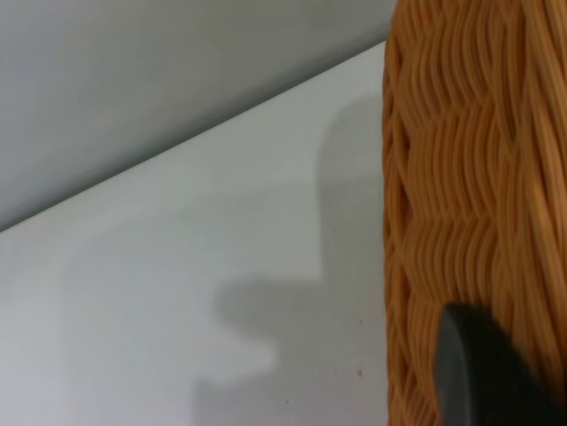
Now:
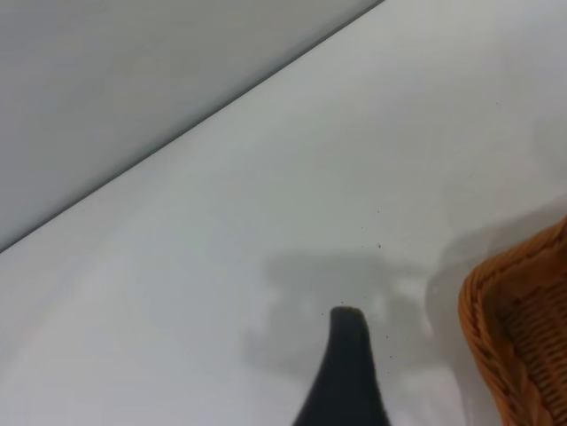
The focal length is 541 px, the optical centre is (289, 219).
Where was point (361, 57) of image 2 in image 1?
[352, 104]
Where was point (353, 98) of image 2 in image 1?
[335, 156]
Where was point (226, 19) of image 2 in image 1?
[168, 24]
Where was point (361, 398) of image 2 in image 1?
on the gripper
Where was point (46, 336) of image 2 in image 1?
out of view
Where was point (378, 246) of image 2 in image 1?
[353, 365]
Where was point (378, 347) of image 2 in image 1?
out of view
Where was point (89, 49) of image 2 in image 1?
out of view
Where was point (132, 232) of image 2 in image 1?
[4, 310]
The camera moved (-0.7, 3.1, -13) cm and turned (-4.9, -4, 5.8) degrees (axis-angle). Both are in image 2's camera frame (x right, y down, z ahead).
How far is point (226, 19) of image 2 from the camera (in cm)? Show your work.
Same point in image 1: (168, 24)
Lens distortion: small
With the camera's turn undone = (168, 24) rotated by (4.9, 4, -5.8) degrees = (182, -15)
Shift in x = 182 − 226 = -44 px
Pixels from centre = 182 − 289 = -107 px
Depth = (focal length × move right − pixels from centre × move ahead) / shift = (541 × (-0.7) − (-107) × (-13)) / (-44) = (-378.7 − 1391) / (-44) = -1769.7 / (-44) = 40.2 cm
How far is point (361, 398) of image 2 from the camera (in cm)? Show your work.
Same point in image 1: it moves with the camera, so can't triangulate
Estimated depth ≈ 8.9 cm
